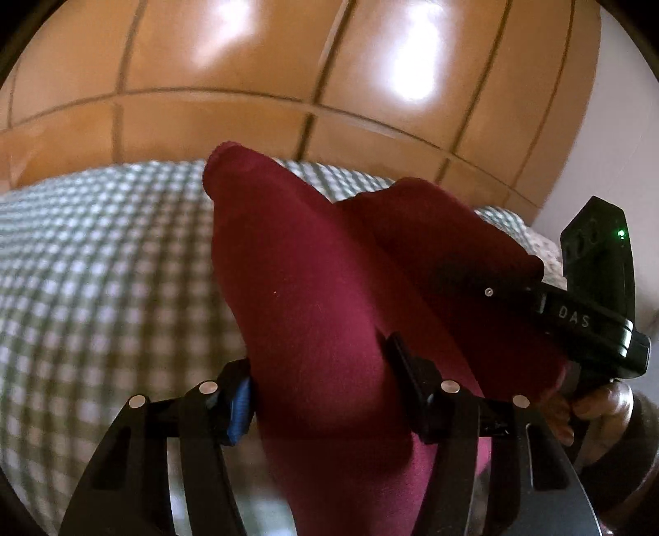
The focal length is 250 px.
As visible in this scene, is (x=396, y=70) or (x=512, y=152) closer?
(x=396, y=70)

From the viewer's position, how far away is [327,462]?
69mm

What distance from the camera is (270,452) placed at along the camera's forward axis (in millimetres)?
77

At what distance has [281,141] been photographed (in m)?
0.443

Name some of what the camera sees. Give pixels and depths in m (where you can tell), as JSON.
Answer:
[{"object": "green-and-white checked bed cover", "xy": [103, 264]}, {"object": "orange wooden wardrobe", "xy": [288, 74], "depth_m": 0.352}, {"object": "dark red garment", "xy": [305, 289], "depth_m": 0.099}]

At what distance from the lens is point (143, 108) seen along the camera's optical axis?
0.292 meters

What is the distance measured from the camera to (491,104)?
46.8 cm

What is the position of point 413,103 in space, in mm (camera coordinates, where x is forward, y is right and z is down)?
(446, 186, -385)

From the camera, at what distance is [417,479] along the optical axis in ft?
0.212

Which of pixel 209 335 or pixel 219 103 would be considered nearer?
pixel 209 335

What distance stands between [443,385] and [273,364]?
0.196 feet

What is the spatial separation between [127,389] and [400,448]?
0.160 m

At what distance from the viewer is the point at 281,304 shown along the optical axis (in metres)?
0.095

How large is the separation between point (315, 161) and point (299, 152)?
0.039 m

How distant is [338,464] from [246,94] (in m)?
0.512

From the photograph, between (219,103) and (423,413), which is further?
(219,103)

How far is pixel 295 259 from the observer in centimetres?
10.6

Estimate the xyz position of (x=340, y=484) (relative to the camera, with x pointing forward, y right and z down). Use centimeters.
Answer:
(6.4, 0.3, 7.0)
